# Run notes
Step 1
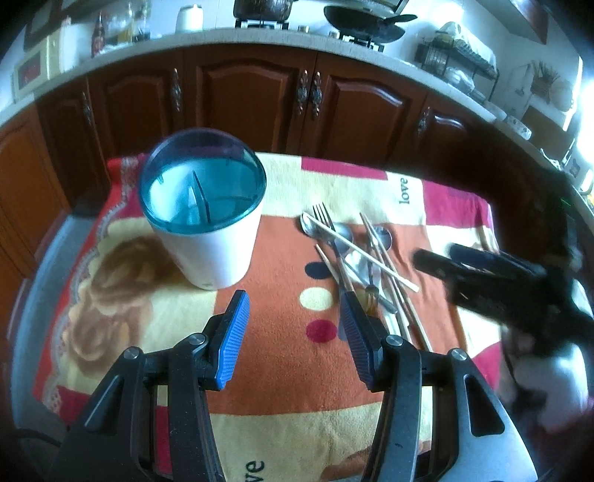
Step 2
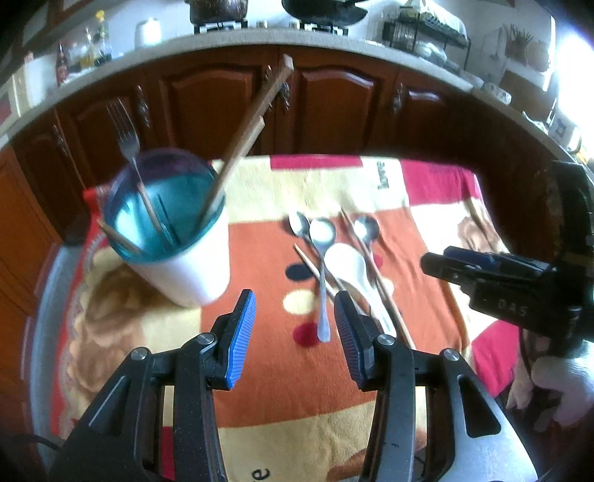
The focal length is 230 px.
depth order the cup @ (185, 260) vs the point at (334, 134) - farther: the point at (334, 134)
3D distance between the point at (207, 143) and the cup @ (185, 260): 25 inches
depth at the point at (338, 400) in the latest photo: 7 inches
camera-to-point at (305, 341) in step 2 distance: 9 inches
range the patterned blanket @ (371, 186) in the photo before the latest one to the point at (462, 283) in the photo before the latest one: 11 inches
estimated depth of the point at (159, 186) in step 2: 8 inches
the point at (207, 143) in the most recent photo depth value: 26 inches
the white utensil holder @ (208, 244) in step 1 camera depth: 7 inches
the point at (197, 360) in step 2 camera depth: 3 inches
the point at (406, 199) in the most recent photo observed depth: 15 inches
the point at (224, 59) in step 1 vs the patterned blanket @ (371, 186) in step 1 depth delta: 4 inches
